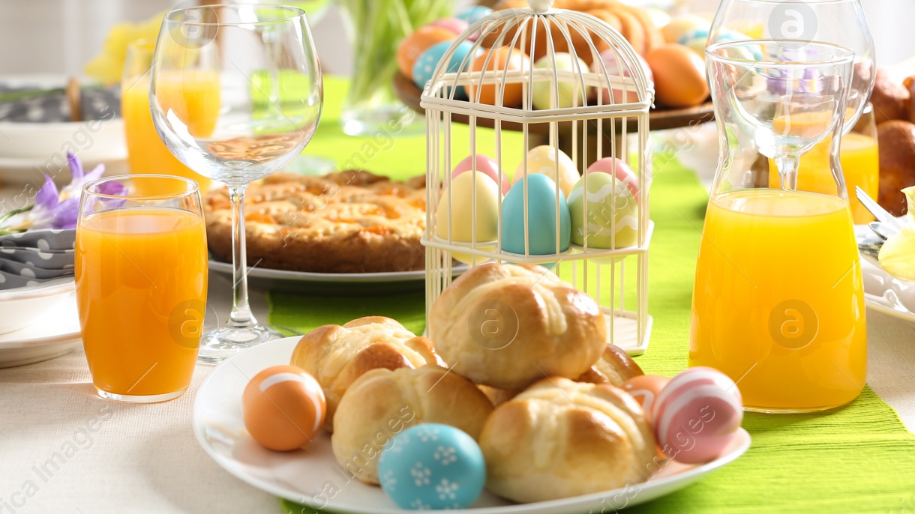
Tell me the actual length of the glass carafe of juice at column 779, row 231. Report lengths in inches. ~7.7 in
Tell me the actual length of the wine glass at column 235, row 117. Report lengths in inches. ~7.9 in
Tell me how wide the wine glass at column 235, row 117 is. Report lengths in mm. ~96 mm
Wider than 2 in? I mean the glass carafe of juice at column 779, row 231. yes
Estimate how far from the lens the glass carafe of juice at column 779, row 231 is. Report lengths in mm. ~915 mm
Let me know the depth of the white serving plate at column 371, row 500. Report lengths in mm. ~817 mm
